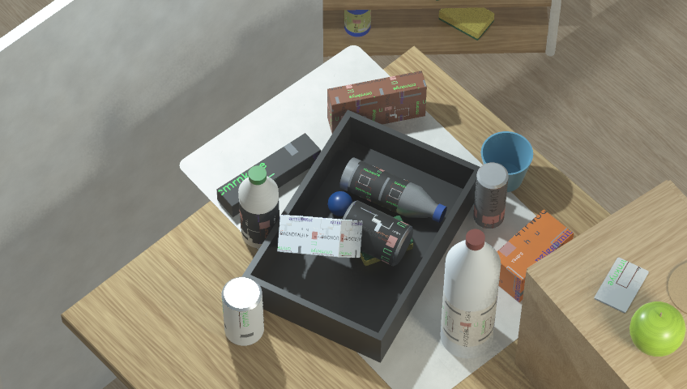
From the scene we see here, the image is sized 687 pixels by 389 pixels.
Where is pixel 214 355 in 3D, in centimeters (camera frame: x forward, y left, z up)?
(396.5, 21.4, -26.7)

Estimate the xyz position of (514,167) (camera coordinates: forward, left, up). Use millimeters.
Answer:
(4161, -298, 47)

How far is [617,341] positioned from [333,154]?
719mm

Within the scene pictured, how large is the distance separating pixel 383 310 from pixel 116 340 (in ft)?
1.47

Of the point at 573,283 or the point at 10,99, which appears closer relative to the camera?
the point at 573,283

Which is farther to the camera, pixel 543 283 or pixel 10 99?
pixel 10 99

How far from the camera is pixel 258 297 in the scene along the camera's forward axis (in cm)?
388.4

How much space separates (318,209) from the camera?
13.500ft

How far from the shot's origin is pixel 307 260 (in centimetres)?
405.9

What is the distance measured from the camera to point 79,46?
13.157 feet

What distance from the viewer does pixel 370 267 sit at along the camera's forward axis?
4.05 meters

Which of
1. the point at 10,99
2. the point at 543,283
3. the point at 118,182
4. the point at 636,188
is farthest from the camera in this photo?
the point at 636,188

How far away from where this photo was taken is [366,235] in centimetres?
398.6

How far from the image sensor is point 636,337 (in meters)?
3.59

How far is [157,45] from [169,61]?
0.07 m

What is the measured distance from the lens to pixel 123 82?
418.8 cm

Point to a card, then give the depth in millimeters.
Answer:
[621, 284], 3692 millimeters

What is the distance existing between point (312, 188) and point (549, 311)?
57.0cm
